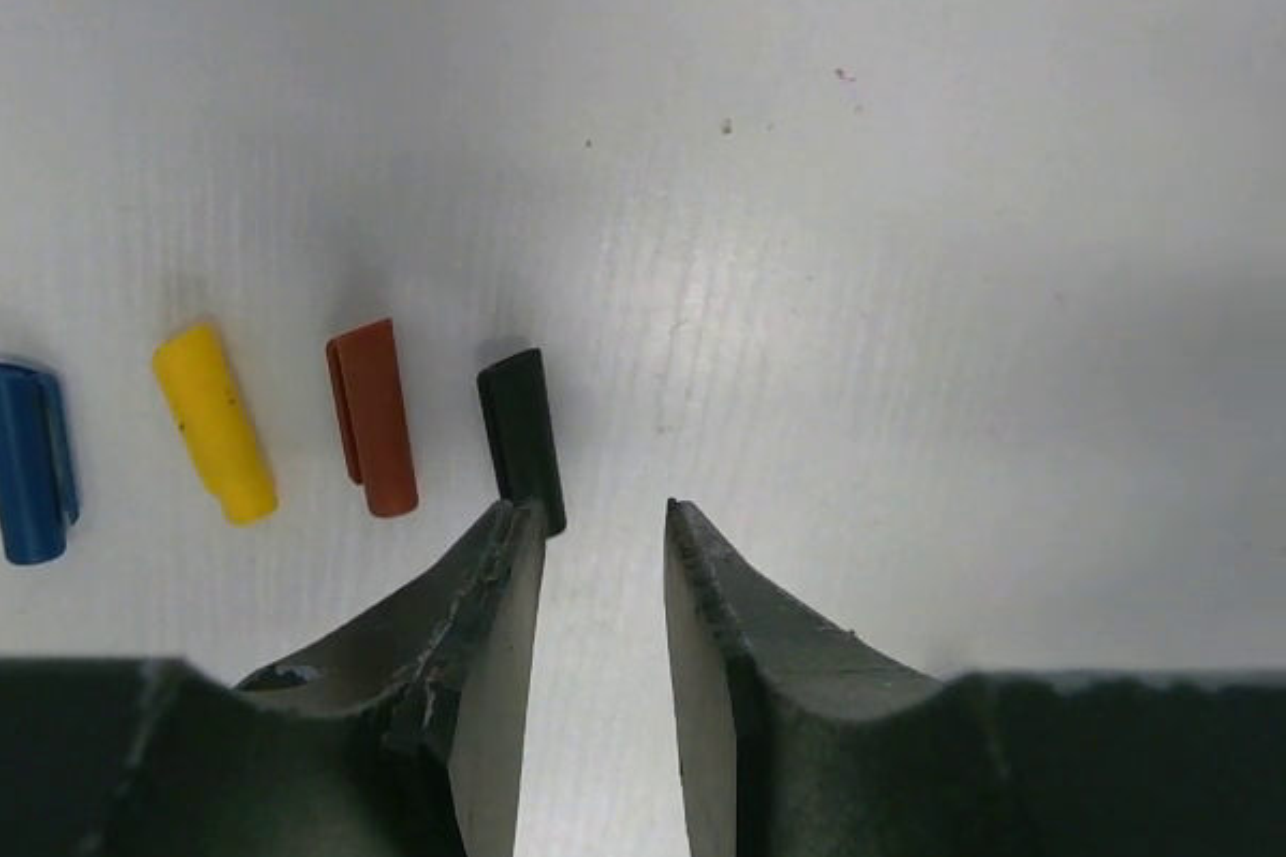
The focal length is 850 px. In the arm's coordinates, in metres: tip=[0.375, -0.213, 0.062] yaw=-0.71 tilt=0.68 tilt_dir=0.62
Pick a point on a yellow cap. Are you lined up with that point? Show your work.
Yellow cap: at (192, 364)
Where the gripper would land if lowered vertically: (568, 455)
Error right in the picture ≈ -0.075 m
Error up in the picture ≈ 0.025 m
Picture right, in the arm's axes = (cos(yaw), sin(yaw)) = (cos(-0.71), sin(-0.71)) = (0.758, -0.652)
Picture up, in the arm's axes = (-sin(yaw), cos(yaw)) = (0.652, 0.758)
Move = error right × picture right + error up × picture up = -0.075 × (0.758, -0.652) + 0.025 × (0.652, 0.758) = (-0.041, 0.068) m
Target = tip + move = (0.375, -0.213) + (-0.041, 0.068) = (0.334, -0.145) m
Length of the move = √((-0.041)² + 0.068²) = 0.079 m
Lined up (within 0.02 m)? 0.079 ≥ 0.02, so no
